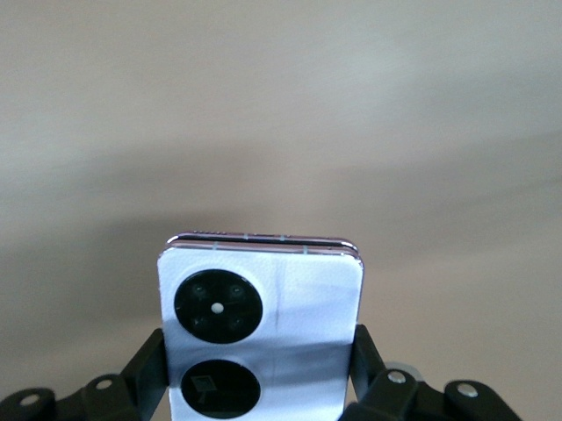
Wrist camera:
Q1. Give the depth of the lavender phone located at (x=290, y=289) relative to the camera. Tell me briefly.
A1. 0.120m or so.

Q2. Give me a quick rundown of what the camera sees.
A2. Two black gripper fingers come in from the bottom corners and hold a pale lavender phone with two big round black camera circles on its back. Behind it is a plain, blurry beige-grey surface with soft shadows and a faint bright patch. Nothing else stands out.

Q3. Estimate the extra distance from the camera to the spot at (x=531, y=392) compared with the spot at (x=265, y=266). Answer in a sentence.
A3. I'd say 0.237m.

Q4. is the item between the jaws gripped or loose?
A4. Looks gripped

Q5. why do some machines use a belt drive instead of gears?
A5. Belts run quieter, absorb shock and need no lubrication.

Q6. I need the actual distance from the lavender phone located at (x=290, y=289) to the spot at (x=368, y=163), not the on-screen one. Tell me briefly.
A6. Somewhere around 0.184m.

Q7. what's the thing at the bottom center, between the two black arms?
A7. A smartphone, back side visible

